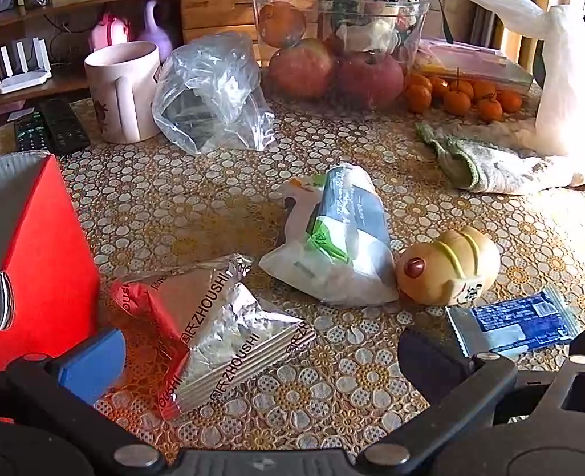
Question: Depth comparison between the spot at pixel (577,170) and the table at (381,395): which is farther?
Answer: the spot at pixel (577,170)

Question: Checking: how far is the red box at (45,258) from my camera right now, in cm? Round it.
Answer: 19cm

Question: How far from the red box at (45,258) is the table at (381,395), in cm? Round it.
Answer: 20cm

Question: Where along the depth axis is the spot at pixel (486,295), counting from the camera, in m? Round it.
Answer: 0.29m

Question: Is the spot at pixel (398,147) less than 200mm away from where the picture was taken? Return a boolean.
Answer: false

